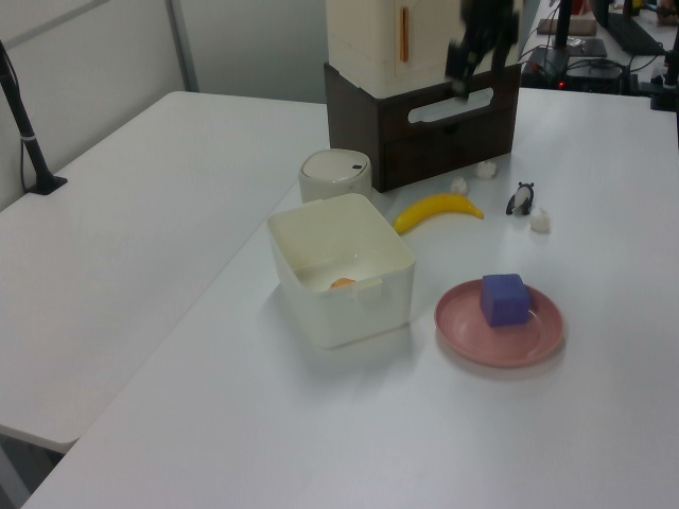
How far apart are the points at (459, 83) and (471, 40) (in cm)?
6.8
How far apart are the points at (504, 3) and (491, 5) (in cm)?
1.8
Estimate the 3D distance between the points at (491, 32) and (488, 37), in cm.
1.8
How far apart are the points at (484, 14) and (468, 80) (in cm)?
10.1
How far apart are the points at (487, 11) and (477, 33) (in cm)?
3.7
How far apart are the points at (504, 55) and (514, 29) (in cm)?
4.1
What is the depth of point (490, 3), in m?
0.891
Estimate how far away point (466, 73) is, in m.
0.959
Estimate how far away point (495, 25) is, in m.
0.915
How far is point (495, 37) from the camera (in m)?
0.968
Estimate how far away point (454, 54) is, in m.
0.939
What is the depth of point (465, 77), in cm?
96.2
